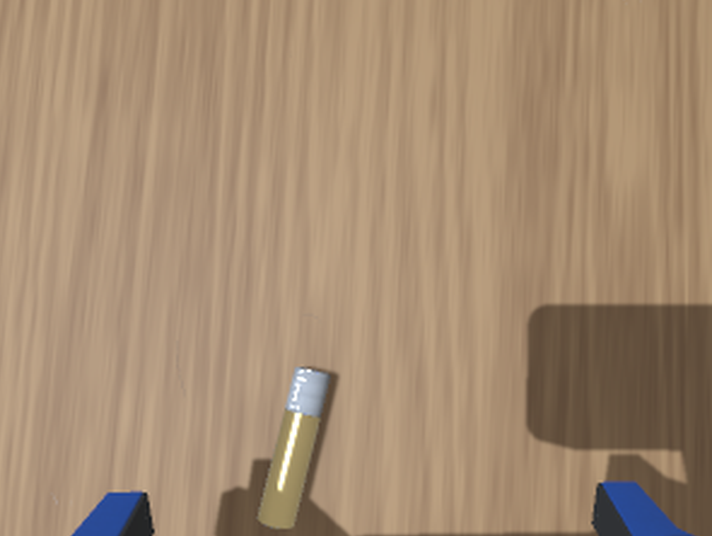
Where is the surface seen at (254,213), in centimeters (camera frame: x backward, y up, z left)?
(-18.7, 1.6, 3.1)

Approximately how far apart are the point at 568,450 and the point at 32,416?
0.158m

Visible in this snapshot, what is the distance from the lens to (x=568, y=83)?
0.188 metres

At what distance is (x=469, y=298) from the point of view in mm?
179

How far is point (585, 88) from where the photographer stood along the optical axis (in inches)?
7.39

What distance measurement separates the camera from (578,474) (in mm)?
168

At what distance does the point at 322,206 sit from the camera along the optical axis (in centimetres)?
18.6

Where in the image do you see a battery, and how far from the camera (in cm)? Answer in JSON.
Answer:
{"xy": [293, 447], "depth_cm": 16.4}

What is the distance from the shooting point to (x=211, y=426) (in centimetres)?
17.7

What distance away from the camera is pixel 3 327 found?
0.186 meters

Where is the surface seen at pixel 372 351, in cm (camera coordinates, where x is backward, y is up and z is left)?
(-17.8, -2.5, -0.5)

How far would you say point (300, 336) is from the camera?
0.180m
